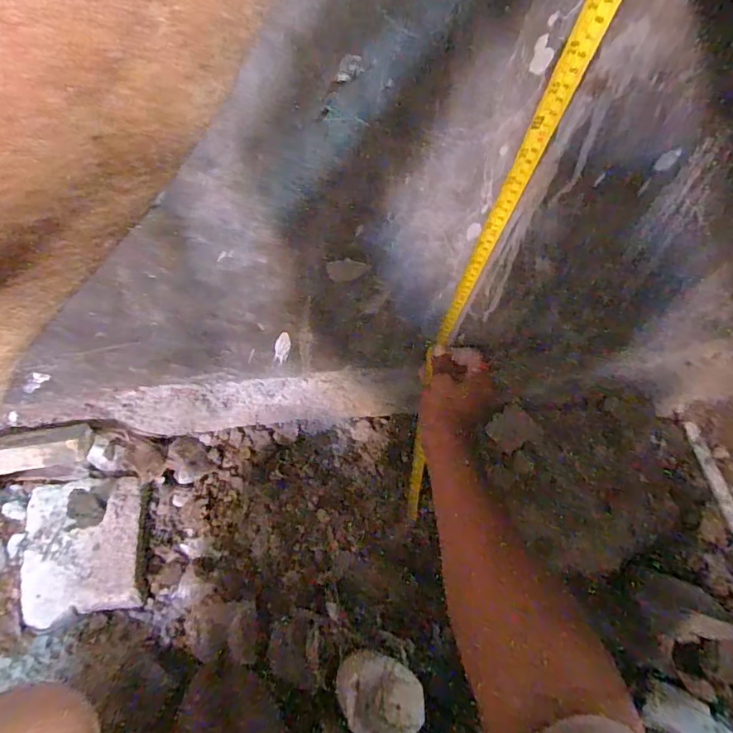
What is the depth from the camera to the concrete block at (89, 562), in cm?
69.9
